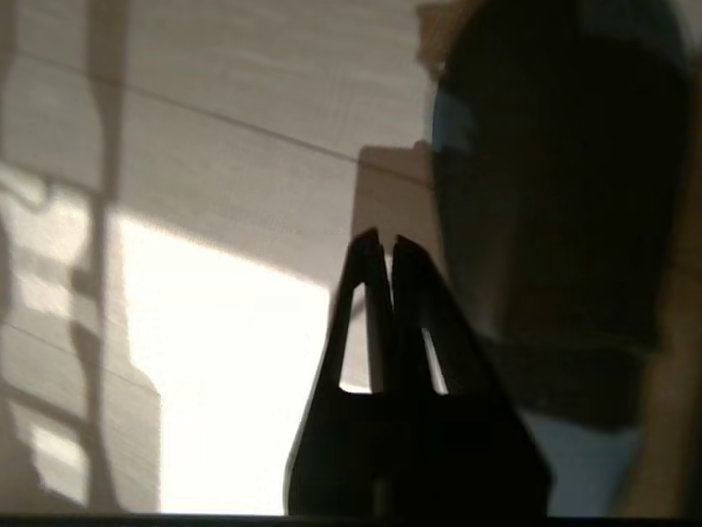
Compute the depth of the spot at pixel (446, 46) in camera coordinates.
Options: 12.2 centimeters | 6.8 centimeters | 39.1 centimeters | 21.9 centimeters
21.9 centimeters

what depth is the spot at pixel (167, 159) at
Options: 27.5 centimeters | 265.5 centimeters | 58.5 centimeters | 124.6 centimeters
27.5 centimeters

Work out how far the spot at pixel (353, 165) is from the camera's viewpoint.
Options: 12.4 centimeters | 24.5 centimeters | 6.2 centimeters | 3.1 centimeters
24.5 centimeters

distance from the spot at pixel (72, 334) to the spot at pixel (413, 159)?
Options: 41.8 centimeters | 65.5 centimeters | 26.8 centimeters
26.8 centimeters

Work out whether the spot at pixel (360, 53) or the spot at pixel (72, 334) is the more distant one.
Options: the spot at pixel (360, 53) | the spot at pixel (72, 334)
the spot at pixel (72, 334)

